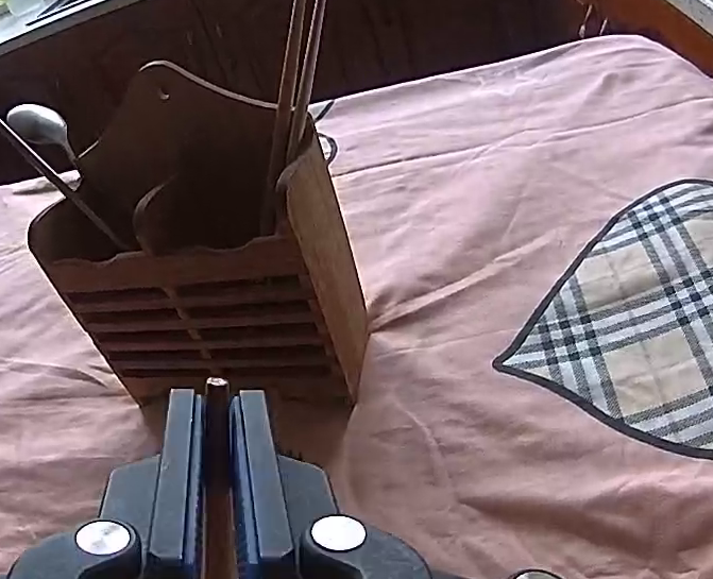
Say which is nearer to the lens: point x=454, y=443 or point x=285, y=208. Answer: That would be point x=285, y=208.
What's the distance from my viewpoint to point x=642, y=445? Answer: Close to 0.284 m.
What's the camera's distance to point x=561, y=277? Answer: I'd say 0.381 m.
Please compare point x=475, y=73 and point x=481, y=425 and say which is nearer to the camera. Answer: Point x=481, y=425 is closest.
